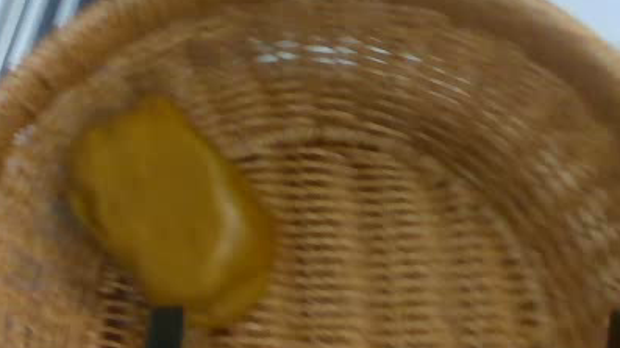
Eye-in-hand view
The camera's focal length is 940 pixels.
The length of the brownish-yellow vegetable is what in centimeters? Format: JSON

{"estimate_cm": 8.4}

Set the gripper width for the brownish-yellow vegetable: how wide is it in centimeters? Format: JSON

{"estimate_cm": 5.1}

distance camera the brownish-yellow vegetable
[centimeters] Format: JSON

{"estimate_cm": 32.3}

